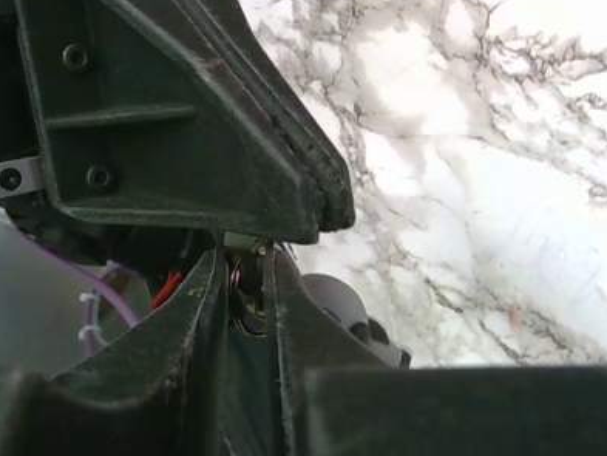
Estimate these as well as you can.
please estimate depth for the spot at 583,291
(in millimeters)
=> Looks like 308 mm.
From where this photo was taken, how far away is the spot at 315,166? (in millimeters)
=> It's roughly 108 mm from the lens.
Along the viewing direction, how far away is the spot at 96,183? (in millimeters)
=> I'd say 151 mm.
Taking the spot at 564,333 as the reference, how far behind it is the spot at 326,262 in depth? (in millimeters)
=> The gap is 101 mm.
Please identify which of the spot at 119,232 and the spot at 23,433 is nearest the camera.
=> It's the spot at 23,433.
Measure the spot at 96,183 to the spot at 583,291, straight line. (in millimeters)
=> 251 mm or so.
